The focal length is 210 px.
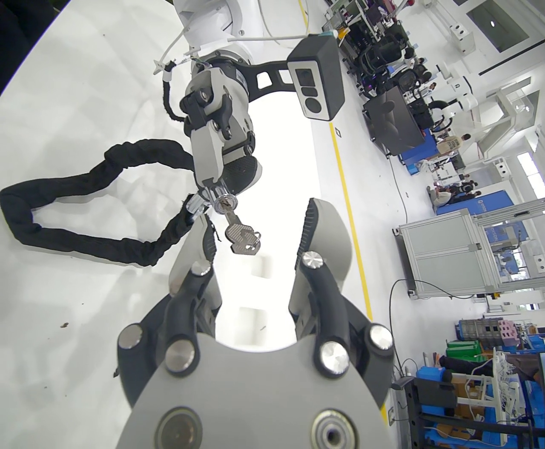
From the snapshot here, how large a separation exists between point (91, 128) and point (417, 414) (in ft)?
8.92

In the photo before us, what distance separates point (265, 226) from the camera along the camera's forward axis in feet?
1.32

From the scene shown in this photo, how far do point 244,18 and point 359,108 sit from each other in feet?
14.59

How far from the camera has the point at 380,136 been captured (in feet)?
11.79

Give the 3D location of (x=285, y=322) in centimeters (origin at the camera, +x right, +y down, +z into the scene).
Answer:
(3.3, 16.9, 32.8)

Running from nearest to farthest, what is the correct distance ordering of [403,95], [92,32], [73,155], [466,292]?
[73,155], [92,32], [466,292], [403,95]

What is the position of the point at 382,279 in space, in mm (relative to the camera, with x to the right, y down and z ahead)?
(1292, 676, 2180)

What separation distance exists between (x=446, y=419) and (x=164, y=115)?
9.237 feet

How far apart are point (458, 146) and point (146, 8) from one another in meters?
6.11

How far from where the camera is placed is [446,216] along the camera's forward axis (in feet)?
7.61

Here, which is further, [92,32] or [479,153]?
[479,153]

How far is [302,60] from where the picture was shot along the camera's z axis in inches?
6.42

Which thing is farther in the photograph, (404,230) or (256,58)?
(404,230)

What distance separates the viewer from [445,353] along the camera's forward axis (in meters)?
3.08

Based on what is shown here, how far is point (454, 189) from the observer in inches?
186.57

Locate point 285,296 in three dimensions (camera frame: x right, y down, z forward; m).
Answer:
(0.033, 0.132, 0.343)

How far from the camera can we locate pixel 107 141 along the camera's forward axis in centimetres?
27.0

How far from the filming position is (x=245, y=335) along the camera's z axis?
11.17 inches

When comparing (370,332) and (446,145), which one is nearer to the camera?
(370,332)

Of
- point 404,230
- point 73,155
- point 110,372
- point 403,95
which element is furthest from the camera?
point 403,95

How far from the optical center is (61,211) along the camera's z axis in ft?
0.72

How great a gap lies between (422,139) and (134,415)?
15.510 ft

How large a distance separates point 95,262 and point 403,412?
265.3 cm
